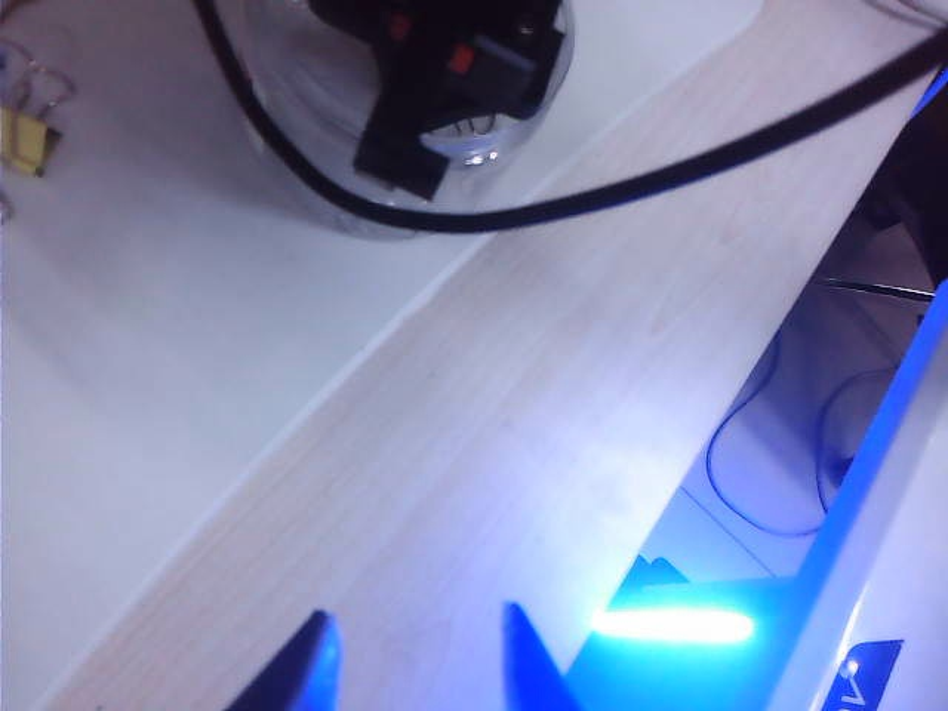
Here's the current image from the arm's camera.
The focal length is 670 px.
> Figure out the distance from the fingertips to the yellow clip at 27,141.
19.7 cm
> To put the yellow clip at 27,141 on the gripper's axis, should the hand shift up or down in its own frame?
up
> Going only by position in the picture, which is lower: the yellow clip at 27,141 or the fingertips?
the fingertips
